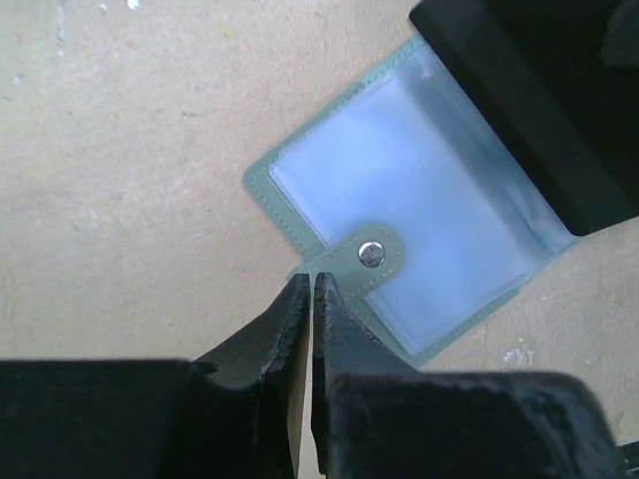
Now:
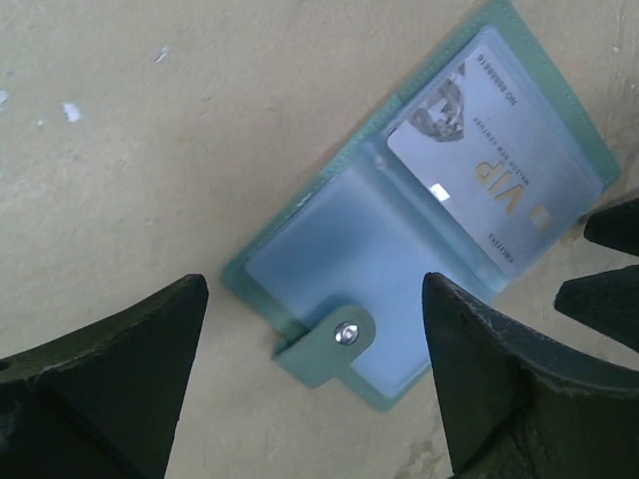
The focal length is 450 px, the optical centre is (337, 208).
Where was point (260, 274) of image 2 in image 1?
[288, 187]
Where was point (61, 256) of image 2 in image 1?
[101, 138]
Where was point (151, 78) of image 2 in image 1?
out of view
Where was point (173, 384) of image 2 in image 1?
on the gripper
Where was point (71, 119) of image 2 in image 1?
[131, 5]
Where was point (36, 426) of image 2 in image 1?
on the gripper
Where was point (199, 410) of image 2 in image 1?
[208, 329]
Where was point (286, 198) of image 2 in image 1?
[323, 108]
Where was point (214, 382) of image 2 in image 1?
[227, 300]
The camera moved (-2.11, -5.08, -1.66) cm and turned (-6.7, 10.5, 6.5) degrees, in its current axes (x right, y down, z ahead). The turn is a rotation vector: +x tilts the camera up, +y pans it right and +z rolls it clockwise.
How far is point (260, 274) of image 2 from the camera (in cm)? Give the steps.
In image 1: (288, 187)
Lens distortion: small
With the camera's turn undone = (288, 187) rotated by (6.7, -10.5, -6.5) degrees = (196, 143)
Shift in y = 143 − 274 = -131 px
Pixels from centre = 143 − 208 = -65 px
Depth = (focal length × move down − pixels from centre × move ahead) / shift = (450 × (-5.08) − (-65) × (-1.66)) / (-131) = (-2286 − 107.9) / (-131) = -2393.9 / (-131) = 18.3 cm
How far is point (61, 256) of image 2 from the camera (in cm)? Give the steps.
In image 1: (101, 138)
Lens distortion: small
With the camera's turn undone = (101, 138) rotated by (6.7, -10.5, -6.5) degrees = (-35, 107)
Shift in y = 107 − 256 = -149 px
Pixels from centre = 107 − 208 = -101 px
Depth = (focal length × move down − pixels from centre × move ahead) / shift = (450 × (-5.08) − (-101) × (-1.66)) / (-149) = (-2286 − 167.66) / (-149) = -2453.66 / (-149) = 16.5 cm
